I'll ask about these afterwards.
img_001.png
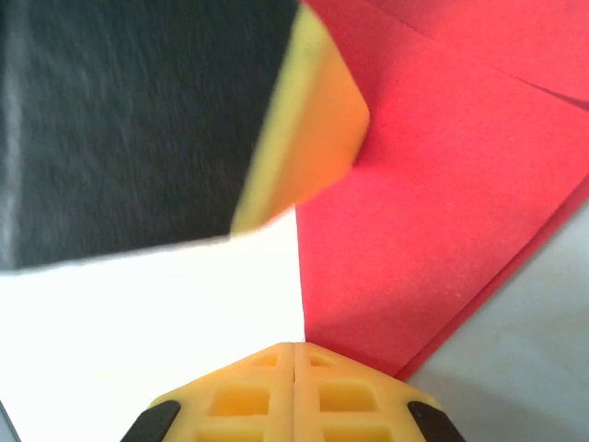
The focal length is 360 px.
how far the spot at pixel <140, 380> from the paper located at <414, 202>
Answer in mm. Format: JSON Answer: {"answer_mm": 120}
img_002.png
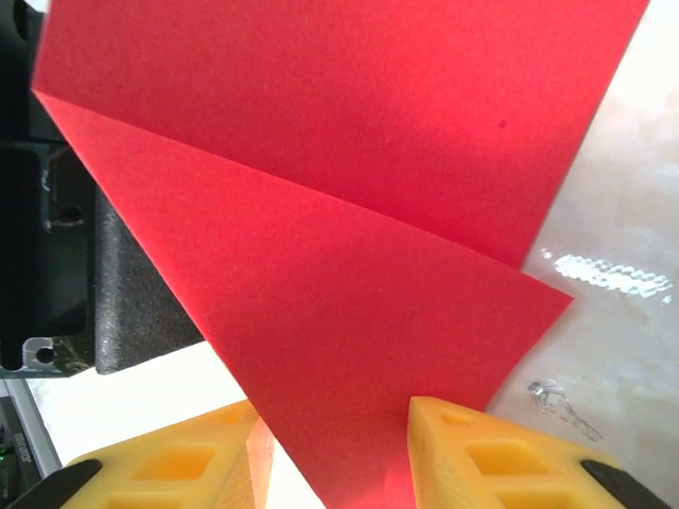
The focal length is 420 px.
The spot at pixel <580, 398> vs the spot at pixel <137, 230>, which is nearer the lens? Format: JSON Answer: {"answer": "spot at pixel <137, 230>"}
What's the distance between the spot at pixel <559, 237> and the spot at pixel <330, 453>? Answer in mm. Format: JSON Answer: {"answer_mm": 69}
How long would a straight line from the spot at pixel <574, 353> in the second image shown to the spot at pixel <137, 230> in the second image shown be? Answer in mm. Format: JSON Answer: {"answer_mm": 87}
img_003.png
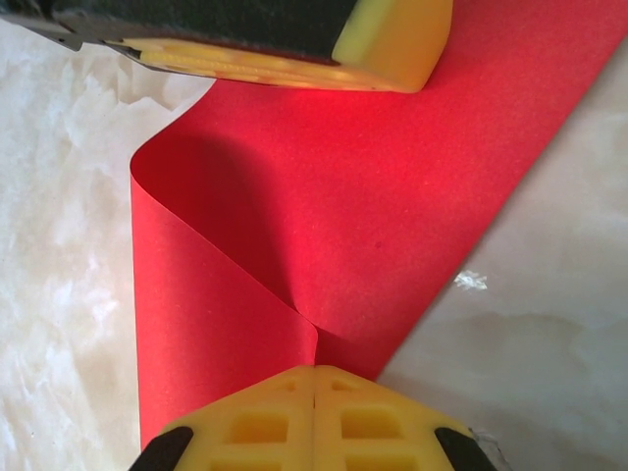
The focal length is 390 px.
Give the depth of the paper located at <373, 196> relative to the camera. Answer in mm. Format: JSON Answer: {"answer_mm": 93}
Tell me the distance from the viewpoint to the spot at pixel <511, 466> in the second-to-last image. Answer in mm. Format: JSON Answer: {"answer_mm": 71}
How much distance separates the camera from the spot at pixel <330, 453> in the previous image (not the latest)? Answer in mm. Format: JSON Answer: {"answer_mm": 92}
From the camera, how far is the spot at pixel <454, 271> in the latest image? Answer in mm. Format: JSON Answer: {"answer_mm": 83}
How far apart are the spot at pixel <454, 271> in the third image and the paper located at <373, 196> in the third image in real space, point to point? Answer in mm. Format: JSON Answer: {"answer_mm": 26}
